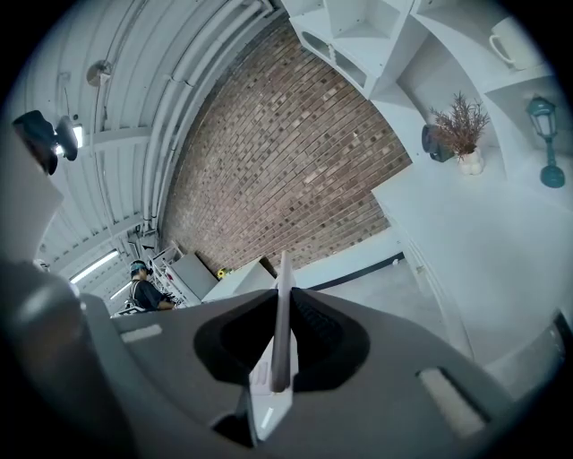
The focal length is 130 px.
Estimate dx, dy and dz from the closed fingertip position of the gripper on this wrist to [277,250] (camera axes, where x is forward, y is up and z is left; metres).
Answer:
(1.467, -0.236, 0.100)

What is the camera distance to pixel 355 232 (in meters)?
1.159

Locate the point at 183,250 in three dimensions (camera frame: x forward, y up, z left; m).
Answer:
(2.609, -0.555, 2.310)

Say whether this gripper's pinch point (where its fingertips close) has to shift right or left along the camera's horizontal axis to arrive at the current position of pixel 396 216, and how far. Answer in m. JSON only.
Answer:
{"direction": "right", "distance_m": 0.453}

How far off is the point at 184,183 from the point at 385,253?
8.770 feet

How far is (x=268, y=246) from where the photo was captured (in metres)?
1.593

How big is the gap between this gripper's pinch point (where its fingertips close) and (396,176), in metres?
1.049

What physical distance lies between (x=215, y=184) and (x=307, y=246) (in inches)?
51.43

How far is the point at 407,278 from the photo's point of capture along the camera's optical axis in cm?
84.2

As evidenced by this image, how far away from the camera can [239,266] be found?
1.992 m

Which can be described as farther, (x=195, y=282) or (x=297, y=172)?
(x=195, y=282)

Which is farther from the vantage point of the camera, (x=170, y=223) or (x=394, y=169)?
(x=170, y=223)

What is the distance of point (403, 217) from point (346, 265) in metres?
0.999

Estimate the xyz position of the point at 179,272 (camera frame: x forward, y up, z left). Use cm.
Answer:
(196.3, -81.6, 188.9)

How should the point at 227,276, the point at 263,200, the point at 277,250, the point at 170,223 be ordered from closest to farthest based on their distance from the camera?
the point at 263,200 → the point at 277,250 → the point at 227,276 → the point at 170,223

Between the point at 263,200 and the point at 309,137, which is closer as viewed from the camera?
the point at 309,137

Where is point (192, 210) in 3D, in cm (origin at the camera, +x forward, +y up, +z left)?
(186.4, 24.7, 145.7)

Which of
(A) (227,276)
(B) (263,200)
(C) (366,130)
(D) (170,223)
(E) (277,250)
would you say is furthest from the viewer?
(D) (170,223)

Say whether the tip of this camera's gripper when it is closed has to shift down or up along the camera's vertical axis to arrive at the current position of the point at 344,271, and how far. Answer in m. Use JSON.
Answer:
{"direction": "down", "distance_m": 0.425}

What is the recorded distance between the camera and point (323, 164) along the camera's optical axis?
102.0 cm

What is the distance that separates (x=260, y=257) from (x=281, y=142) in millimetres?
1309

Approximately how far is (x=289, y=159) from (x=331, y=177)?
391 millimetres

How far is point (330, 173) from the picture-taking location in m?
1.031

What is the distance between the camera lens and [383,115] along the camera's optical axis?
609 millimetres

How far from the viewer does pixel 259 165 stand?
3.952 ft

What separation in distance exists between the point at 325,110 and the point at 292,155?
449 millimetres

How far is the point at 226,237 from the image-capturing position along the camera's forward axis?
181.3cm
